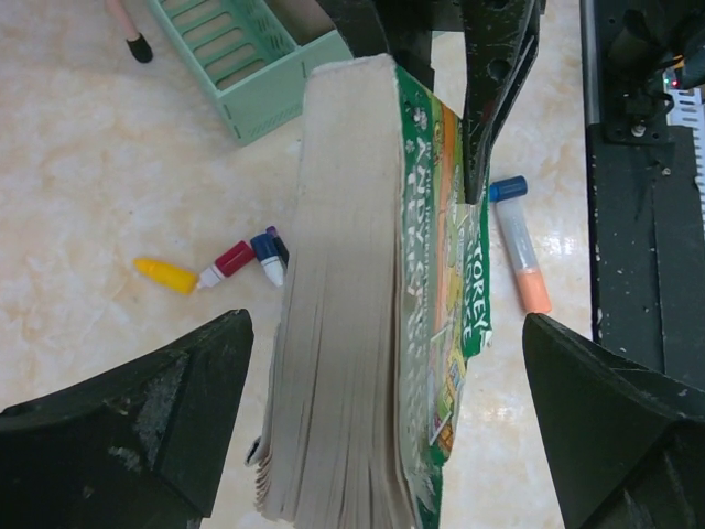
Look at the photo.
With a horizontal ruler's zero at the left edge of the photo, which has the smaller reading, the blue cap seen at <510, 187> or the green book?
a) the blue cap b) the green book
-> b)
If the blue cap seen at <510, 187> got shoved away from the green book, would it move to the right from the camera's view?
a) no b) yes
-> b)
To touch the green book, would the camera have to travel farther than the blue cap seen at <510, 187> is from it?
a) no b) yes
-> a)
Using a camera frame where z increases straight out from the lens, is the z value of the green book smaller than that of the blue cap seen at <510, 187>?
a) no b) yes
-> b)
